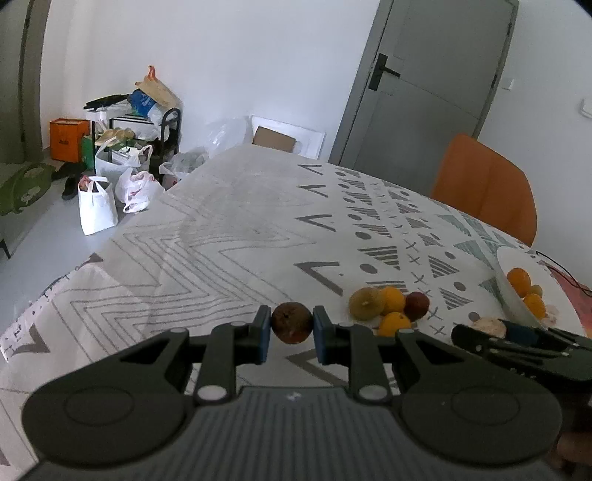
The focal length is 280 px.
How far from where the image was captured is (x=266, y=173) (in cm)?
37.7

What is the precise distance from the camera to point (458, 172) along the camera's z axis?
65.4cm

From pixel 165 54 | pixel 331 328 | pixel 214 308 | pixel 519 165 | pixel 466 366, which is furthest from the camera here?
pixel 165 54

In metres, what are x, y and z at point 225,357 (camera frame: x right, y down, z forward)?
(-0.021, 0.033, 0.077)

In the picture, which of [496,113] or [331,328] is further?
[496,113]

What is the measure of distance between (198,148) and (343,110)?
0.915 m

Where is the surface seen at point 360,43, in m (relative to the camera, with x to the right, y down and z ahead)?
(0.378, -1.155, 1.212)

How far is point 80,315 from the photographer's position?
0.454 feet

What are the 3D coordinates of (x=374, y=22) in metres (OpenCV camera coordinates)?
(0.455, -1.269, 1.112)

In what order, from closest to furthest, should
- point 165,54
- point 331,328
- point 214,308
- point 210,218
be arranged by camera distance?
point 331,328 → point 214,308 → point 210,218 → point 165,54

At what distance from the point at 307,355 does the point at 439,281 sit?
0.190 meters

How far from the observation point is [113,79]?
136.5 cm

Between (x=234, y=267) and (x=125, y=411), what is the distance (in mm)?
171

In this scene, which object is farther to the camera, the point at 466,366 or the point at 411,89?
the point at 411,89

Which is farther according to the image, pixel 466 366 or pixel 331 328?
pixel 331 328

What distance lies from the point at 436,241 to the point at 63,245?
1.569 m

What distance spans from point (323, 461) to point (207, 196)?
0.946ft

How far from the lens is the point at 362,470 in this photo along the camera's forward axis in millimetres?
36

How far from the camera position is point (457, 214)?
0.475 meters

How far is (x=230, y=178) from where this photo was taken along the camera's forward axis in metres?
0.340

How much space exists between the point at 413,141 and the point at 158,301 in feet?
5.653

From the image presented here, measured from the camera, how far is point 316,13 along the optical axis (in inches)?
44.26

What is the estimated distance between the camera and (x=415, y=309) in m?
0.214
